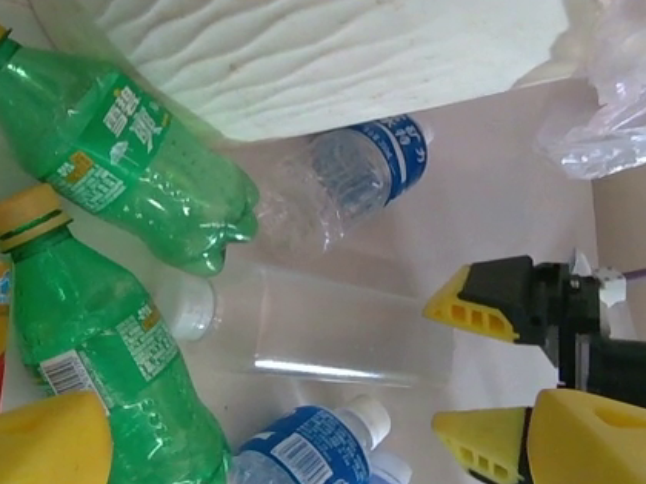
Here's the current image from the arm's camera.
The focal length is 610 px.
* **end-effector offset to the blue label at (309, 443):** 2 mm left, 180 mm down, 159 mm forward
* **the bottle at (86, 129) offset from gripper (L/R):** 95 mm left
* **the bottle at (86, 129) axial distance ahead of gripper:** 169 mm
